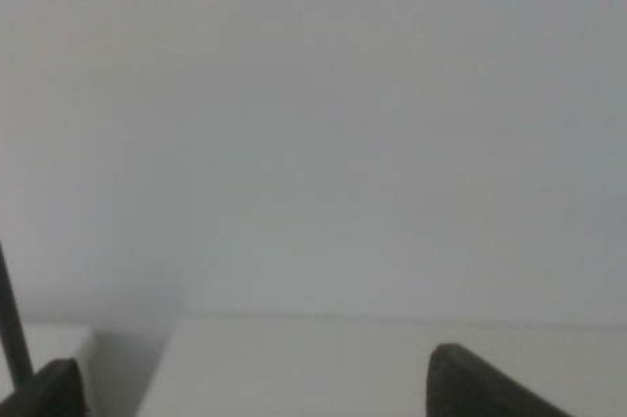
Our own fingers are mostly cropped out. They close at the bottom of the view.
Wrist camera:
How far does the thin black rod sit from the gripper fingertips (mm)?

413 millimetres

